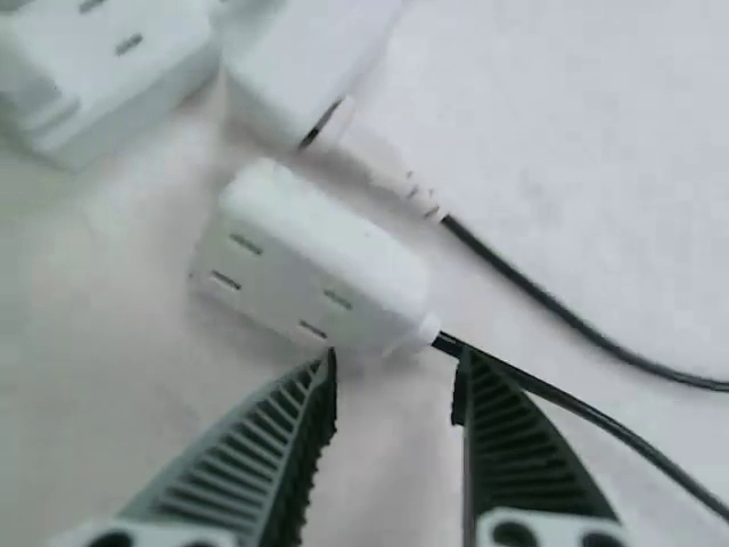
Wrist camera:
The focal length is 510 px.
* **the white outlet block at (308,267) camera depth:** 10.5 centimetres
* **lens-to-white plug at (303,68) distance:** 10.3 centimetres
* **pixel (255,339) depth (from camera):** 12.4 centimetres
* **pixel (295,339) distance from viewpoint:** 12.4 centimetres
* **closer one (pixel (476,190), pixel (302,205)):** pixel (302,205)
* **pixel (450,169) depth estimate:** 13.2 centimetres
